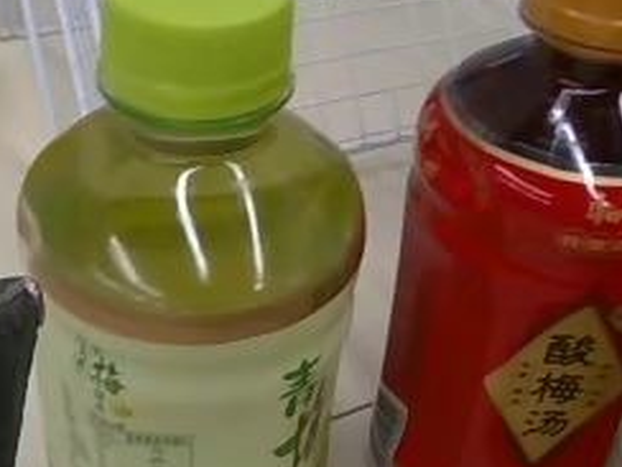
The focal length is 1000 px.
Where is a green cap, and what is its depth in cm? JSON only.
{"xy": [200, 14], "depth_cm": 14.9}
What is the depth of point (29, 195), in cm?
17.7
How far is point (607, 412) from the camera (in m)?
0.22
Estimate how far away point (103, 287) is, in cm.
16.5
